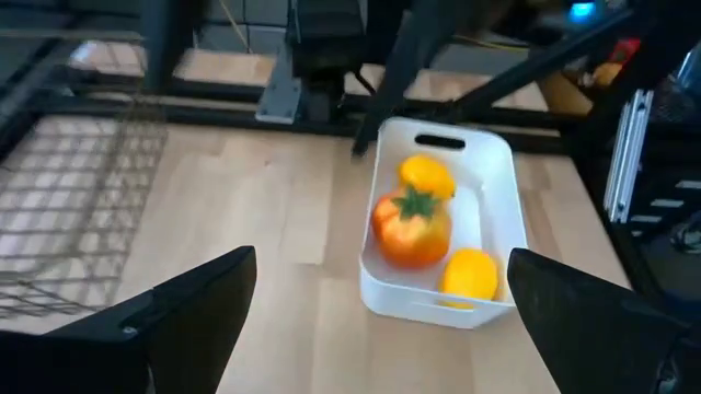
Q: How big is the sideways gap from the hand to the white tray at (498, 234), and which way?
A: right by 5.4 inches
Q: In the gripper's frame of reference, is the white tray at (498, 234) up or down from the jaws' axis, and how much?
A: down by 3.9 inches
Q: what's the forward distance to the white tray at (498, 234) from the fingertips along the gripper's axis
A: approx. 9.0 inches
